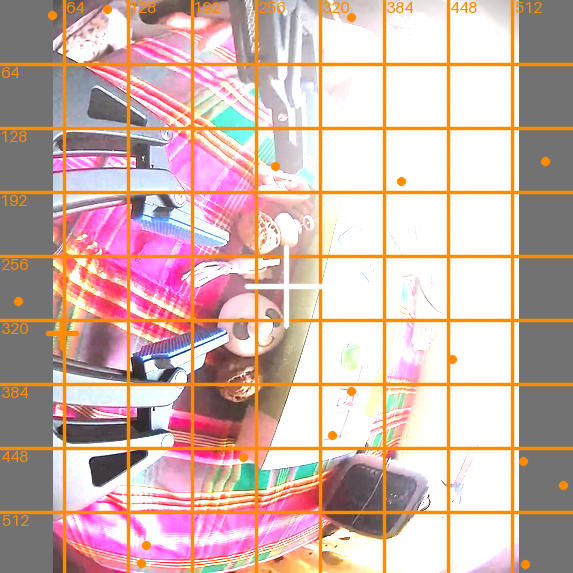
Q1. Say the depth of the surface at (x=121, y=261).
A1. Approx. 9.8 centimeters.

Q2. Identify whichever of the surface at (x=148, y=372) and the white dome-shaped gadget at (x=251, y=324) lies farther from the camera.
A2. The white dome-shaped gadget at (x=251, y=324).

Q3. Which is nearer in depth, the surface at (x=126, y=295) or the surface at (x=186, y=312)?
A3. The surface at (x=126, y=295).

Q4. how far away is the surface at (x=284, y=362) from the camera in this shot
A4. Approx. 13.5 centimeters.

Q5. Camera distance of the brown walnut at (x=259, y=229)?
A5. Approx. 13.3 centimeters.

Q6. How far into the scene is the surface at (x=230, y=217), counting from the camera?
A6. Approx. 14.4 centimeters.

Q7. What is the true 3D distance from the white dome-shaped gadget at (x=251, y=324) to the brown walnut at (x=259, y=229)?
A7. Approx. 5.8 centimeters.

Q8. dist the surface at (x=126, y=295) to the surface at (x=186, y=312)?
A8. Approx. 3.8 centimeters.

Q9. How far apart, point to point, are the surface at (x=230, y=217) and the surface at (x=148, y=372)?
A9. Approx. 11.3 centimeters.

